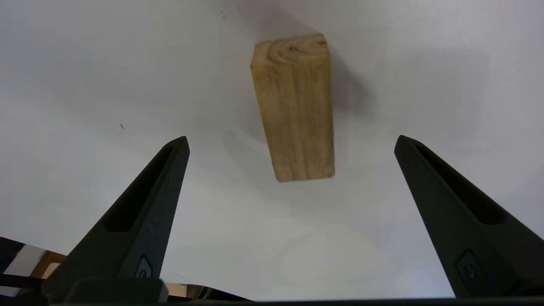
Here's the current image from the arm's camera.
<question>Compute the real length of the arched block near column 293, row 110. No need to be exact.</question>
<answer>6 cm</answer>
